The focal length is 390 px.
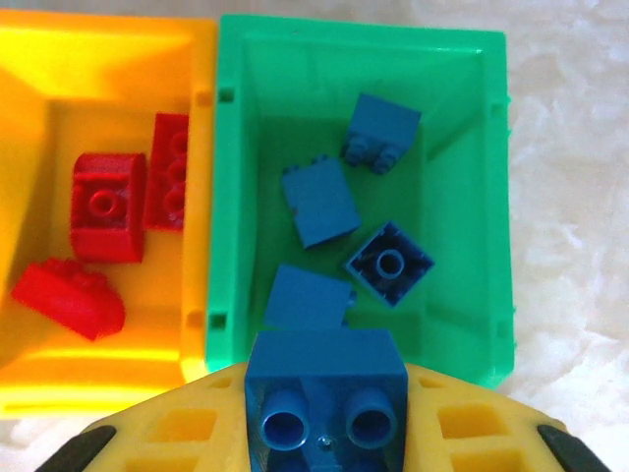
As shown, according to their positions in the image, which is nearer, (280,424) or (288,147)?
(280,424)

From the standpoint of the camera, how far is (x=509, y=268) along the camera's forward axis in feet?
0.510

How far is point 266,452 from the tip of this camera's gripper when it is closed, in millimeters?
23

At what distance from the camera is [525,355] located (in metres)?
0.232

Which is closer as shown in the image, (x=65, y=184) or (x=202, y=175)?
(x=202, y=175)

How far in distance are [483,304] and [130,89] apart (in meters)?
0.201

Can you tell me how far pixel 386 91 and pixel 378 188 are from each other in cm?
5.8

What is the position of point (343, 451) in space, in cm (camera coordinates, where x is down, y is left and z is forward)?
(4.1, -0.6, 7.4)

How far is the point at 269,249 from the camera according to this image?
22.6cm

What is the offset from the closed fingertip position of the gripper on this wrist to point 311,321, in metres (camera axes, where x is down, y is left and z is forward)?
(0.005, 0.002, 0.099)

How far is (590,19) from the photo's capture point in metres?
0.248

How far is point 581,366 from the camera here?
23.2cm

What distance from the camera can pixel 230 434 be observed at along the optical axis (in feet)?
0.201

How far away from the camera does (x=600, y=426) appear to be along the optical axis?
23.0cm

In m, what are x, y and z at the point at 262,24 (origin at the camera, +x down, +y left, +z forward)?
(-0.088, 0.021, 0.157)

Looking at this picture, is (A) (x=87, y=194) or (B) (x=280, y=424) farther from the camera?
(A) (x=87, y=194)

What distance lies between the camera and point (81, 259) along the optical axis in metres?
0.209

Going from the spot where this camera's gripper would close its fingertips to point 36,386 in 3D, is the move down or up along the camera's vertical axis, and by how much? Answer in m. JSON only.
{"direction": "down", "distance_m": 0.033}

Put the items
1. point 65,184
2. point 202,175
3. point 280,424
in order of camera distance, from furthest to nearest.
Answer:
point 65,184 > point 202,175 > point 280,424

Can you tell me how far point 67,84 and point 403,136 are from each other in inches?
6.86

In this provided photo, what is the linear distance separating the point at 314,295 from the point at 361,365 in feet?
0.393

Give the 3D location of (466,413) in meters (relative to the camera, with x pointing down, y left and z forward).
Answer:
(0.031, -0.027, 0.069)

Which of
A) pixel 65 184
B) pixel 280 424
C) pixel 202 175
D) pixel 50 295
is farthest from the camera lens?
pixel 65 184

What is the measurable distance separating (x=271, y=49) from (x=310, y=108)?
0.059m

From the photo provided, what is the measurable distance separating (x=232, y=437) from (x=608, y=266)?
0.264m

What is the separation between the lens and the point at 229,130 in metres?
0.153

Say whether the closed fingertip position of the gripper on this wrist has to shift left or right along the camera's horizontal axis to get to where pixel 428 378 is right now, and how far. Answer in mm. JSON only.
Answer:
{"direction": "right", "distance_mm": 24}
